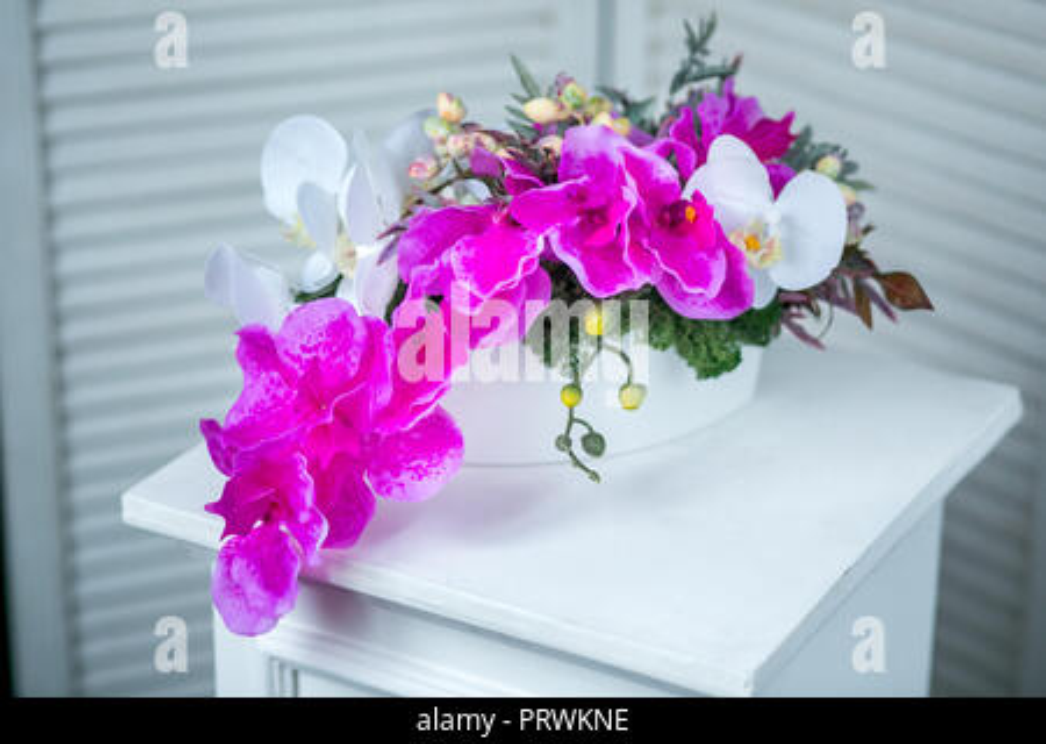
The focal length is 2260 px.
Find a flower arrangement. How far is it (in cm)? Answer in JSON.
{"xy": [493, 284], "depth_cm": 118.5}
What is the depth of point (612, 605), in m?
1.173
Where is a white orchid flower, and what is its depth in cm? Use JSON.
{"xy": [342, 201], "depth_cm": 123.6}
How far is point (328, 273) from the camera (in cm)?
126.4
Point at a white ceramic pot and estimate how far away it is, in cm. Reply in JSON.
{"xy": [545, 415], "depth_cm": 129.2}
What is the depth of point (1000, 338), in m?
1.726
